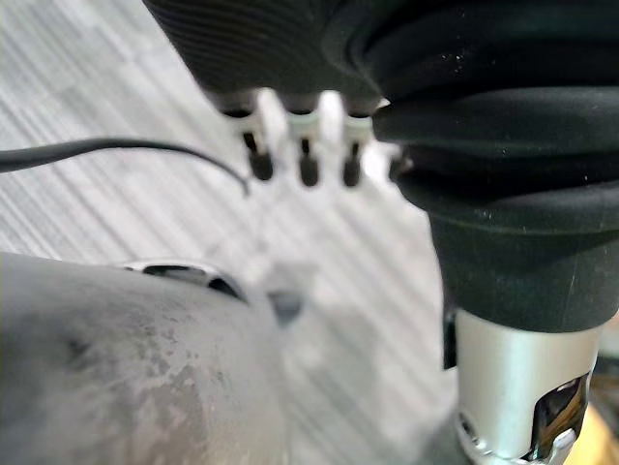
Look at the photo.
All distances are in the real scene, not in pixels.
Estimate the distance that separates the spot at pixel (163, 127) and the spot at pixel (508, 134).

0.663 m

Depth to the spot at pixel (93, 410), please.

0.083 m

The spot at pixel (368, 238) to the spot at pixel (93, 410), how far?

0.612 m

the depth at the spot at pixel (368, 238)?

0.665 m

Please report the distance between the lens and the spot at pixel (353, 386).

0.590 m

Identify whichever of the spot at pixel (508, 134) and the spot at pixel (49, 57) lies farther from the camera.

The spot at pixel (49, 57)

